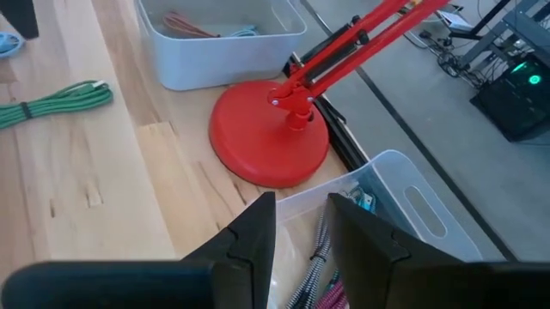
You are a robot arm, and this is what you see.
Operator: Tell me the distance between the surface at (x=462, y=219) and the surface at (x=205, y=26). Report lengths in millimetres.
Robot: 1881 mm.
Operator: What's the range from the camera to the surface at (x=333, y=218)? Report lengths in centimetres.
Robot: 9.7 cm.
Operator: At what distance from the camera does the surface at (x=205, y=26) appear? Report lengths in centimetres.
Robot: 42.4 cm.
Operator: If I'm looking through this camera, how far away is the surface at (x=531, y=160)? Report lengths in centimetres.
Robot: 227.2 cm.
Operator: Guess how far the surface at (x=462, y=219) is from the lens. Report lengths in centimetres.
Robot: 170.5 cm.
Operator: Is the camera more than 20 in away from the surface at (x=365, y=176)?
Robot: No.
